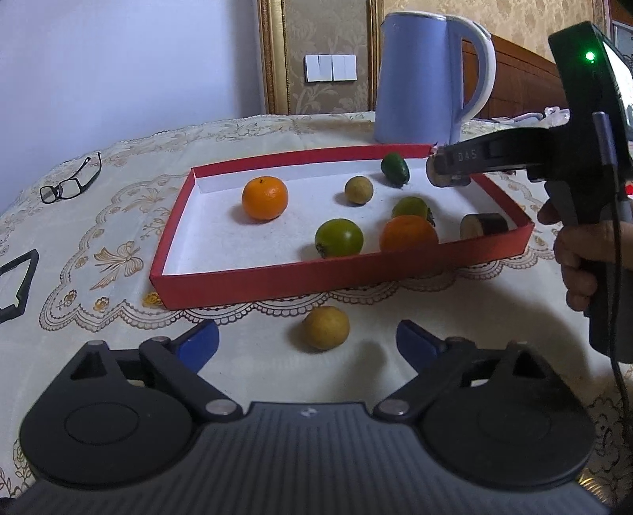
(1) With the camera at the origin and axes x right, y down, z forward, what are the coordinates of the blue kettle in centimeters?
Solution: (17.1, -21.6, 38.4)
